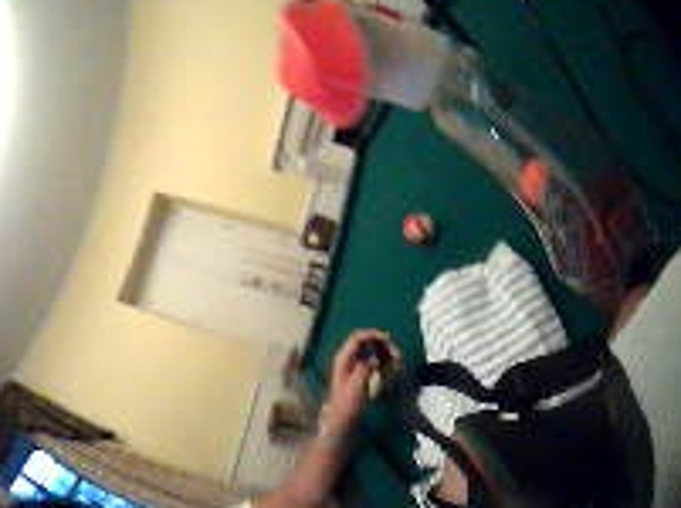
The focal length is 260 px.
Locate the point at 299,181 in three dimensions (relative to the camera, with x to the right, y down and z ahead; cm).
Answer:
(-43.6, -83.2, 291.0)

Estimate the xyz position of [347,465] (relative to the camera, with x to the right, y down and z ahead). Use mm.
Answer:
(28, 354, 359)

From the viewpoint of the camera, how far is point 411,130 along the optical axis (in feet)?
2.47

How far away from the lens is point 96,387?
1.74 m

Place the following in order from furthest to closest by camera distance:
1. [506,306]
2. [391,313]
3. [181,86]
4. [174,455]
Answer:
[181,86] > [174,455] > [391,313] > [506,306]

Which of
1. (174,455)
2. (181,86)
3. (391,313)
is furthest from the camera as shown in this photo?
(181,86)

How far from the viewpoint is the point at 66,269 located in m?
2.22

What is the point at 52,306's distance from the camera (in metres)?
1.98

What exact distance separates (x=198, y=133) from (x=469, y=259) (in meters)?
3.15

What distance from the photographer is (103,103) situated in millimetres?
2116

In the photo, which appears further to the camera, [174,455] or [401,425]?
[174,455]

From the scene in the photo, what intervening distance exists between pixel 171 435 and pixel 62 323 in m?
1.99

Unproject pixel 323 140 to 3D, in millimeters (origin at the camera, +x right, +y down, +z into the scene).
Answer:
(-143, -1184, 2641)

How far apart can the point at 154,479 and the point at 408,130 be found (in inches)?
113.56

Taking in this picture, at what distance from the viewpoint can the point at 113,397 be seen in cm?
176.0

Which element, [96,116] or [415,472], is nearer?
[415,472]

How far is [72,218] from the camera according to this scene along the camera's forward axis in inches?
87.18

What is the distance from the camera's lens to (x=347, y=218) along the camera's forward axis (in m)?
1.22

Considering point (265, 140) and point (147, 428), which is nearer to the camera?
point (147, 428)

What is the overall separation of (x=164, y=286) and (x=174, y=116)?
2.05m

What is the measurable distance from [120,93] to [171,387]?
11.767 ft

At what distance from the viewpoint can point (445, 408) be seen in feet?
0.77

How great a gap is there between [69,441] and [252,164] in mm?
3461
